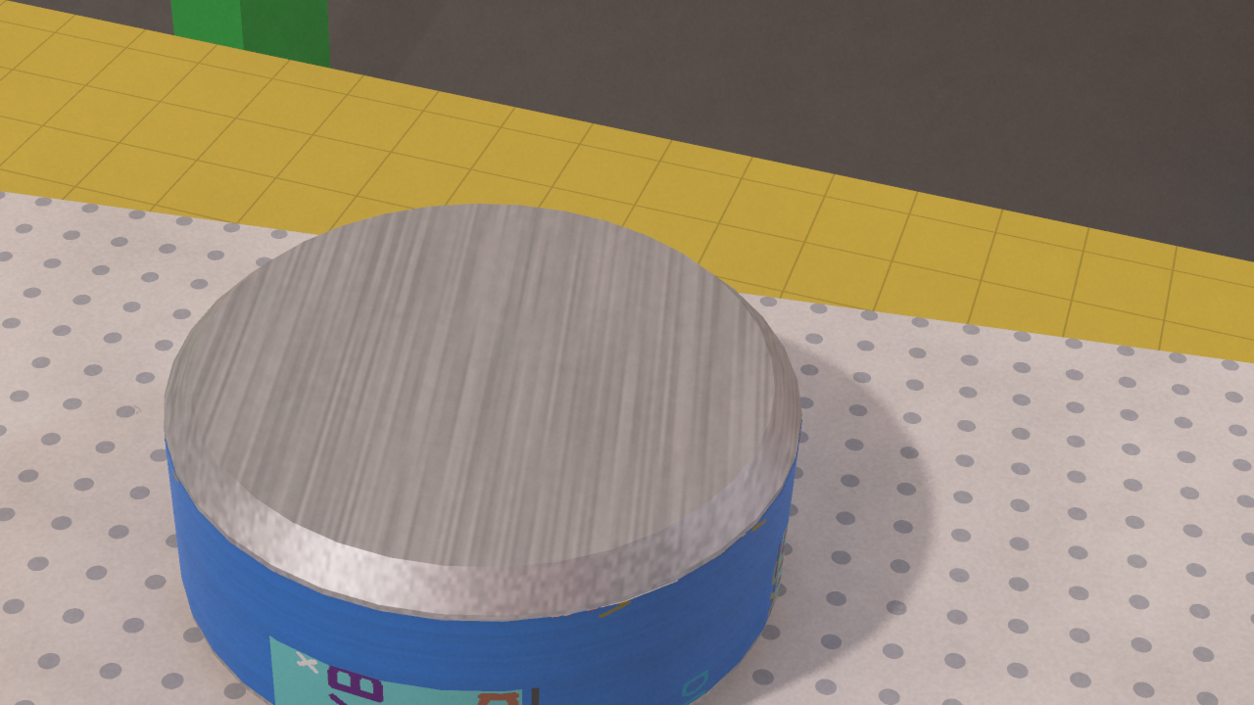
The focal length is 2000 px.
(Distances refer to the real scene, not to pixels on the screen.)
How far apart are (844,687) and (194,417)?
0.308 ft

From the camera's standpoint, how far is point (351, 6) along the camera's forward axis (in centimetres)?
179.0

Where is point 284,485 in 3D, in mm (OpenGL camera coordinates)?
(-42, -16, -246)

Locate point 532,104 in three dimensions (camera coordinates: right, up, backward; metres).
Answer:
(-0.079, 0.208, -1.673)

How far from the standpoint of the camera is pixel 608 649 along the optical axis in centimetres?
24.4

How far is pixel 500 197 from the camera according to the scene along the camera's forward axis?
364mm

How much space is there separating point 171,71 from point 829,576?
18.1cm

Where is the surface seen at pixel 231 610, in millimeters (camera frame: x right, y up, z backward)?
(-50, -33, -253)

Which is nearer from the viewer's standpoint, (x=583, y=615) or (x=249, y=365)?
(x=583, y=615)

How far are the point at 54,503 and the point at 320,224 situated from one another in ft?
0.269

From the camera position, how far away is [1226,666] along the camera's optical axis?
0.912 feet

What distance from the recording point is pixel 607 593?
0.239 meters

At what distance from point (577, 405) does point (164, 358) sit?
0.090m

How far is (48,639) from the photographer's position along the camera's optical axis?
271 mm

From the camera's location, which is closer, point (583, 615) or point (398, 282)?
point (583, 615)

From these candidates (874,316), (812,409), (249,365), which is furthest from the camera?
(874,316)

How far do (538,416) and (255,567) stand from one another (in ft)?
0.135

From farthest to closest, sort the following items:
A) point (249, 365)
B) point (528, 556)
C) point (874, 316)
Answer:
point (874, 316) > point (249, 365) > point (528, 556)

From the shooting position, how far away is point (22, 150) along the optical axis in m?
0.368

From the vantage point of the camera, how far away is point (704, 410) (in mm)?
261

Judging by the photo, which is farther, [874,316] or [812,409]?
[874,316]

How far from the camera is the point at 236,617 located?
252 millimetres

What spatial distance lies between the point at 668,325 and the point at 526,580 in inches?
2.06
